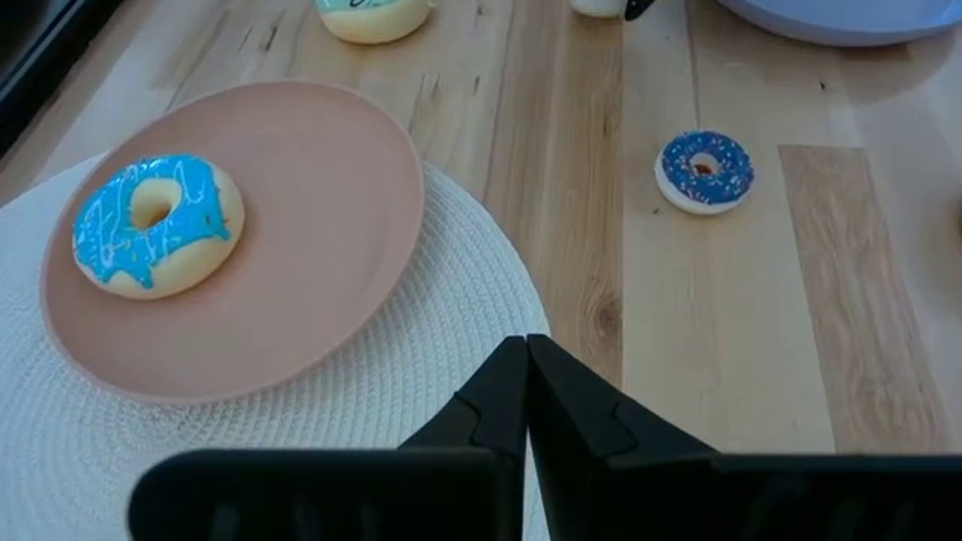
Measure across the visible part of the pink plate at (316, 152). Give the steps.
Actual size ≈ 19.1 cm
Edges: (54, 341), (412, 146)
Size in the image = √((412 - 54)² + (341 - 146)²) = 408 px
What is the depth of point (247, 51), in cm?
35.2
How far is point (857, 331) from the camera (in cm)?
22.2
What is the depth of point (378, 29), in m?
0.327
